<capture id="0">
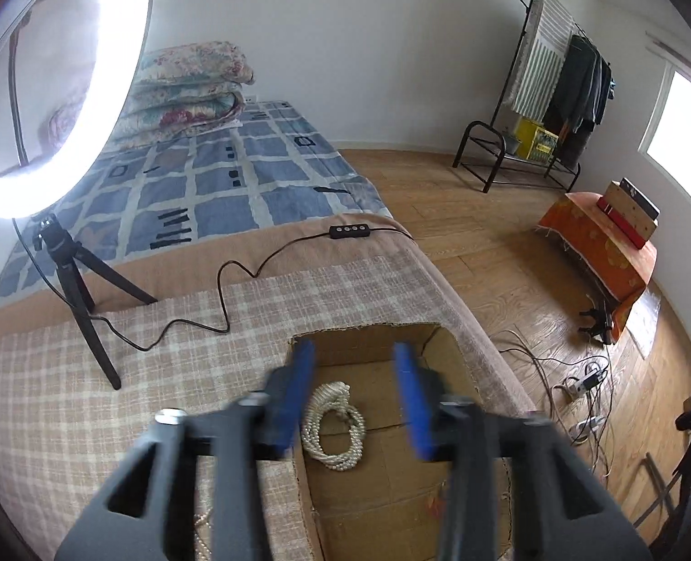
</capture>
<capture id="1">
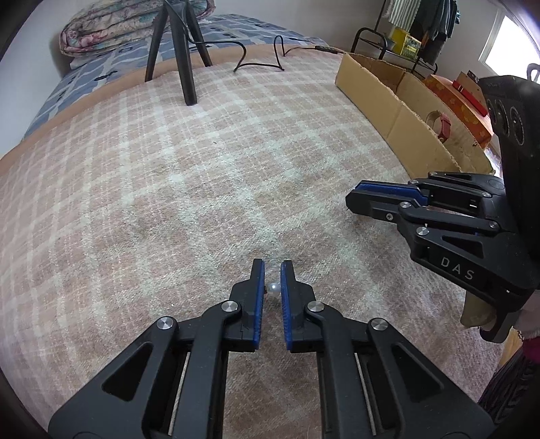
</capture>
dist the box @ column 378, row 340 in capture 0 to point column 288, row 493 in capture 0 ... 18.5cm
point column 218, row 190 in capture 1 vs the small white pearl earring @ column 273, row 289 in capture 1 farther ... point column 218, row 190 in capture 1
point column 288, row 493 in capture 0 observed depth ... 20.3cm
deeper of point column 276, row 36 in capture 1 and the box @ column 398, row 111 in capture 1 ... point column 276, row 36 in capture 1
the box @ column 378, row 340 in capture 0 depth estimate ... 28.7cm
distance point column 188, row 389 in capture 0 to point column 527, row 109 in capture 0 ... 204.4cm
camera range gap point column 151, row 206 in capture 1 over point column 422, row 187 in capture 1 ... 2.0cm
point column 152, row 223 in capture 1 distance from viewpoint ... 13.9cm
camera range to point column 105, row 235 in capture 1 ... 12.7cm
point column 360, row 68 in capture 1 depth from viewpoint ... 21.4cm
